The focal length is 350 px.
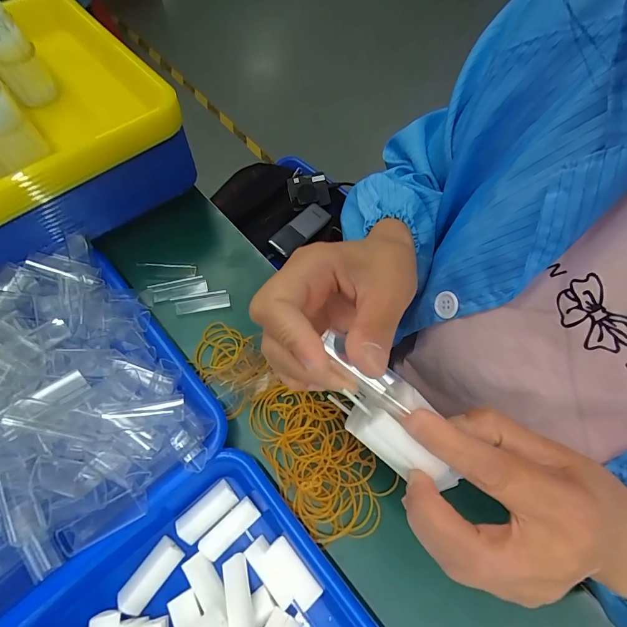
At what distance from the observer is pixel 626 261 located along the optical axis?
179mm

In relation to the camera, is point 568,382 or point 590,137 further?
point 568,382

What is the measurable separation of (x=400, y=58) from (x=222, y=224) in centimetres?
43.3

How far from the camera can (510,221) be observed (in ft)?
0.703

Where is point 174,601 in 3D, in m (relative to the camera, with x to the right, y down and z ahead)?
(-0.096, 0.200, 0.246)

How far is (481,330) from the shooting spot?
0.803 feet

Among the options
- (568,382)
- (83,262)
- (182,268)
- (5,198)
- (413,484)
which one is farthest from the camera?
(182,268)

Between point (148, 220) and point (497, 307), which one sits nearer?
point (497, 307)

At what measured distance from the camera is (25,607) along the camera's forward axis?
22.8 centimetres

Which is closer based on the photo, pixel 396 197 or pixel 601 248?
pixel 601 248

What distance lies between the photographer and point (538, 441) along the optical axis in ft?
0.626

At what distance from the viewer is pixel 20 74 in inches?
12.63

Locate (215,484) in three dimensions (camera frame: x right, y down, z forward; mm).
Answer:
(-78, 137, 283)

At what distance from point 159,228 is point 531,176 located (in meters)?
0.337

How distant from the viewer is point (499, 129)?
227 mm

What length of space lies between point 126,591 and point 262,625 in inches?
3.83

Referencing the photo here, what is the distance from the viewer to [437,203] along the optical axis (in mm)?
301

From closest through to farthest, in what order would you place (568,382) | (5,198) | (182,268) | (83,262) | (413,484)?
(413,484) < (568,382) < (5,198) < (83,262) < (182,268)

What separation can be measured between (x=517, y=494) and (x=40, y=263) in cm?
38.8

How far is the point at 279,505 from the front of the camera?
0.273 metres

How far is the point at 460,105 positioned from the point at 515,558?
0.298 m

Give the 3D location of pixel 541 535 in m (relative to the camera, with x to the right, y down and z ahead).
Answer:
(0.099, 0.096, 0.154)

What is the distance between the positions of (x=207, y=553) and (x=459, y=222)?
30.6 cm
